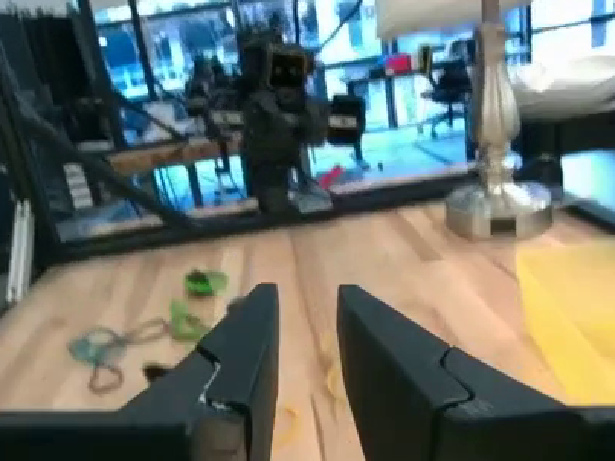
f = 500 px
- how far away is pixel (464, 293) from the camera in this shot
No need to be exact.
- Approx. 0.50 m
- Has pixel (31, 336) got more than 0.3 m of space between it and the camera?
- Yes
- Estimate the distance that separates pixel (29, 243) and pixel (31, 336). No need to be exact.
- Approx. 0.21 m
